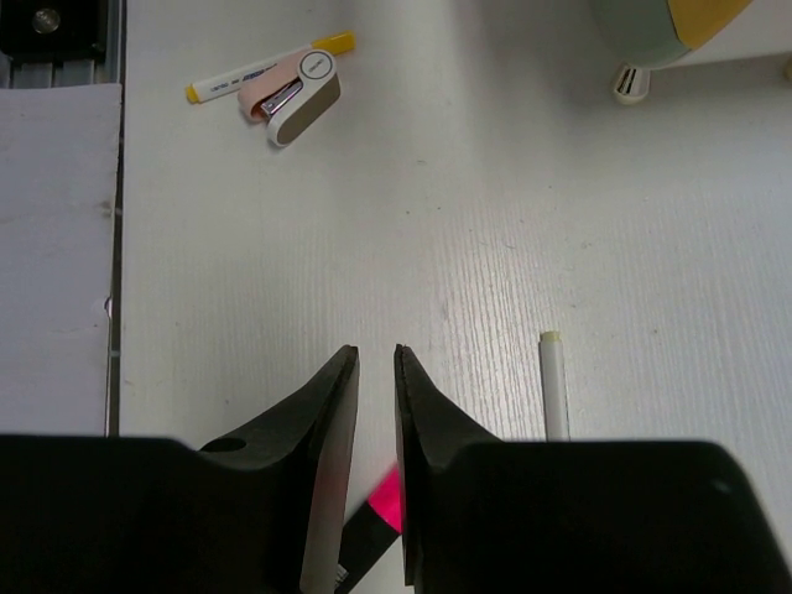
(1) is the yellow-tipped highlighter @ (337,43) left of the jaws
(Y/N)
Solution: Y
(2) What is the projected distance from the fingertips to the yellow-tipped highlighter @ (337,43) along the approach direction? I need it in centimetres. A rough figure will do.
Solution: About 27 centimetres
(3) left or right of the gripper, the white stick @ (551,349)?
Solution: Right
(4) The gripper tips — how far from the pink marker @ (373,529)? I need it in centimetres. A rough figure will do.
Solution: About 17 centimetres
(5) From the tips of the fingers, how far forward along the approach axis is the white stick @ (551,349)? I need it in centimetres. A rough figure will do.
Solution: About 9 centimetres
